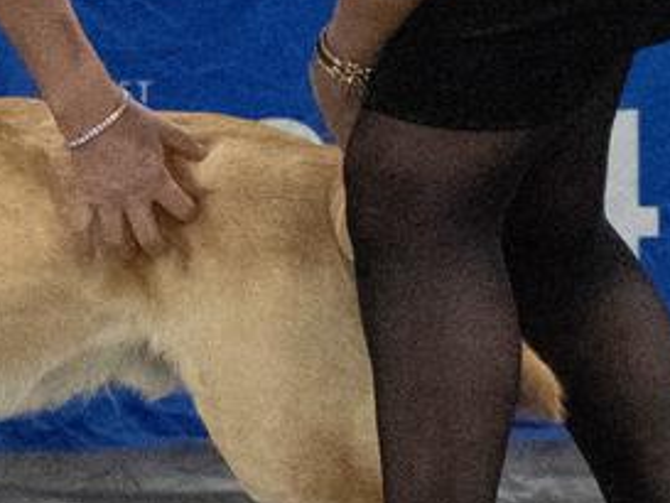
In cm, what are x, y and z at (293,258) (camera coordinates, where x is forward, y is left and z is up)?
(576, 4, -1)

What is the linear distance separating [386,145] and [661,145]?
2.53 meters

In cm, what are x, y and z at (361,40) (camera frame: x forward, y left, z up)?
(535, -2, 19)

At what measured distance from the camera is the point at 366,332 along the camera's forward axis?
5.44 meters

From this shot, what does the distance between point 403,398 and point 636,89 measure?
2.47 m

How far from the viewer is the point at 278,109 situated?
7804mm

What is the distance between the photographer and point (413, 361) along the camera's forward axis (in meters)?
5.32

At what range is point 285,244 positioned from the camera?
5770 mm

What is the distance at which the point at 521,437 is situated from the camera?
7.70m

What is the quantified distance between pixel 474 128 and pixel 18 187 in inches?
33.5

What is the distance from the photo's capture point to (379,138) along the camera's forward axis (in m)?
5.31

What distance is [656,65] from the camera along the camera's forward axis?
775cm

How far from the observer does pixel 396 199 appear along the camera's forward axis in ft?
17.4

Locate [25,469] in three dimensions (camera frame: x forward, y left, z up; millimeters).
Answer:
(7854, 418, -295)

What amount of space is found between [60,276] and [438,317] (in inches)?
26.5

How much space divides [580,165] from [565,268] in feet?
0.49

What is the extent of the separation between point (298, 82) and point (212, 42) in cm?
13

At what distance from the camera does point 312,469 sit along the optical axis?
18.9ft
